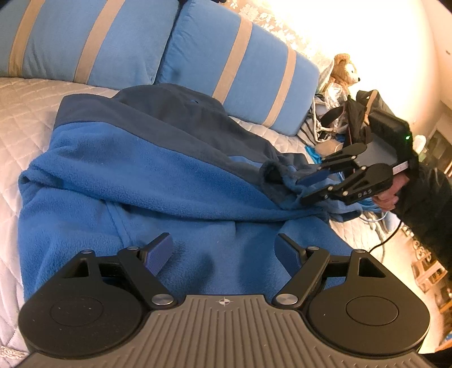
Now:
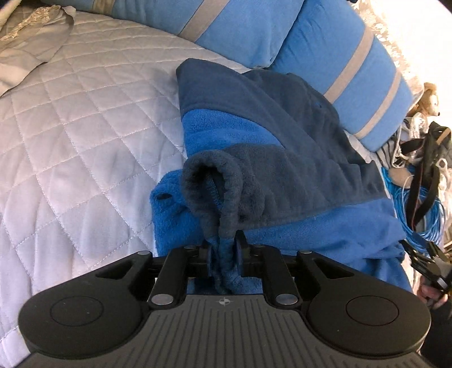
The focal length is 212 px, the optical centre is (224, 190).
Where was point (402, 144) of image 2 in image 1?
[321, 118]
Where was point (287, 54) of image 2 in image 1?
[166, 69]
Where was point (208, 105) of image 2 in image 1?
[64, 122]
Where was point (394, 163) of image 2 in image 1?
[318, 139]
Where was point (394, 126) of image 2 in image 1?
[306, 103]
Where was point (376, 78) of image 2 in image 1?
[265, 62]
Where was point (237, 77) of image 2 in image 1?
[96, 98]
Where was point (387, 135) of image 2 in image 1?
[302, 114]
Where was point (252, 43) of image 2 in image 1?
[130, 69]
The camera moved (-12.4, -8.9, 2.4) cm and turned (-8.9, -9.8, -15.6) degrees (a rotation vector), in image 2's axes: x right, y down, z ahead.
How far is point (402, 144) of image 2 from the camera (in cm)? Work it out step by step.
In image 1: (321, 118)
Lens distortion: too large to triangulate
Estimated depth ≈ 62.6 cm
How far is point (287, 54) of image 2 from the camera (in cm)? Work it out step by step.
In image 1: (166, 69)
Lens distortion: too large to triangulate
Estimated depth ≈ 41.2 cm
